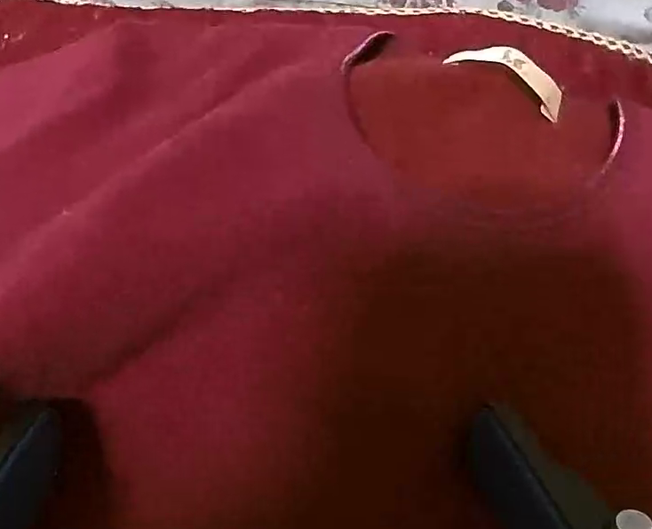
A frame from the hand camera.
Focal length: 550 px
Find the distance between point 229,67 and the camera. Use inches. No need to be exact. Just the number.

8

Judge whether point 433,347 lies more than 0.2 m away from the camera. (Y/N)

N

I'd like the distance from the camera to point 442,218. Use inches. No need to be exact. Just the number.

6

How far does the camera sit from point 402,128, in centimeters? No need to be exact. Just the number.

17

